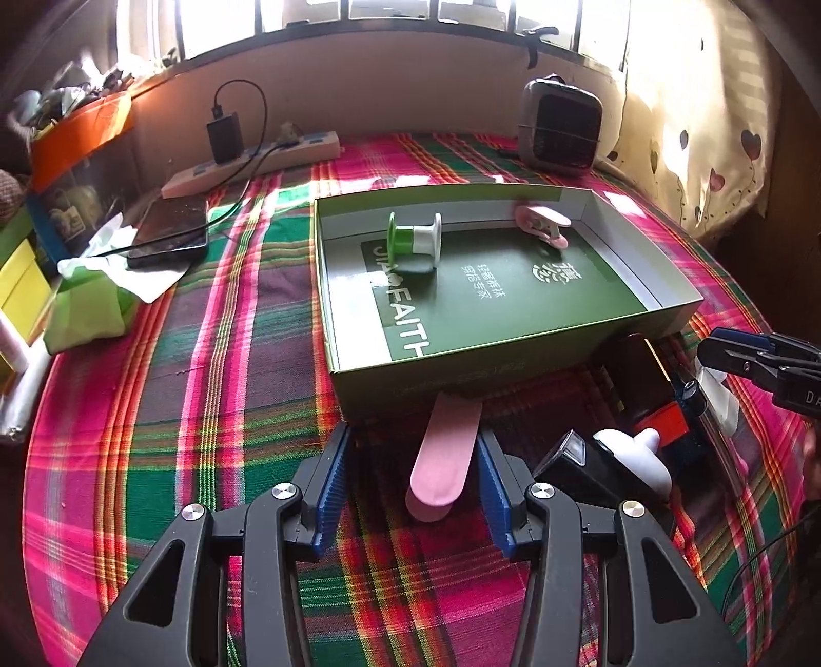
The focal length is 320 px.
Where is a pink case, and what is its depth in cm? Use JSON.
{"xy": [445, 459], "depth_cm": 10.4}
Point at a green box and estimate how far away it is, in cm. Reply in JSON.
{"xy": [462, 377], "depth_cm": 12.6}
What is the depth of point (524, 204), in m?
0.231
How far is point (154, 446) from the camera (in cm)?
11.8
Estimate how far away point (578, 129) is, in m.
0.299
